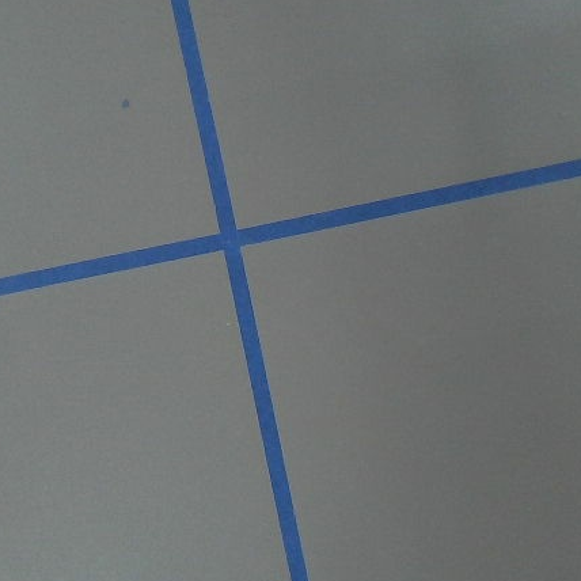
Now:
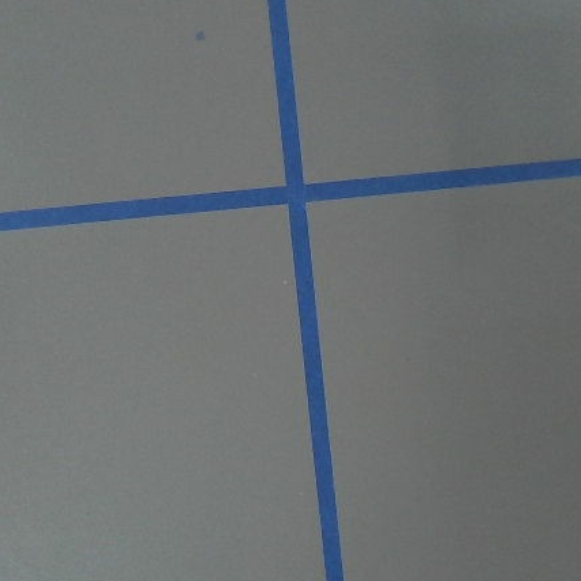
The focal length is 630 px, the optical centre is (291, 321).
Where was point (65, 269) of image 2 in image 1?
[22, 333]
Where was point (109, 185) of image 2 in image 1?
[55, 250]
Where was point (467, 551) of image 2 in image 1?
[431, 564]
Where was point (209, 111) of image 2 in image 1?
[141, 173]
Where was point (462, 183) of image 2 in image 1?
[386, 213]
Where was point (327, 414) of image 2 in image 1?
[281, 445]
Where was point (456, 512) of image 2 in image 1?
[416, 527]
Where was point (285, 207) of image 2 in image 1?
[221, 253]
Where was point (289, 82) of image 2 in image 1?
[213, 137]
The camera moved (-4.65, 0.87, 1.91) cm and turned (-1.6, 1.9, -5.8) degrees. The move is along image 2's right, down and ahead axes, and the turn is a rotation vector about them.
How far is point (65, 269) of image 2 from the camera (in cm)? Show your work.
Same point in image 1: (22, 333)
Lens distortion: small
Without the rotation = (22, 333) rotated by (1.6, -1.9, 5.8) degrees = (-2, 287)
Shift in x = -2 − 65 = -67 px
Pixels from centre = -2 − 291 = -293 px
Depth = (focal length × move right − pixels from centre × move ahead) / shift = (630 × (-4.65) − (-293) × 1.91) / (-67) = (-2929.5 − (-559.63)) / (-67) = -2369.87 / (-67) = 35.4 cm
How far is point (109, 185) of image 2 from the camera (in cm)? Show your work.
Same point in image 1: (55, 250)
Lens distortion: small
Without the rotation = (55, 250) rotated by (1.6, -1.9, 5.8) degrees = (39, 206)
Shift in x = 39 − 109 = -70 px
Pixels from centre = 39 − 291 = -252 px
Depth = (focal length × move right − pixels from centre × move ahead) / shift = (630 × (-4.65) − (-252) × 1.91) / (-70) = (-2929.5 − (-481.32)) / (-70) = -2448.18 / (-70) = 35.0 cm
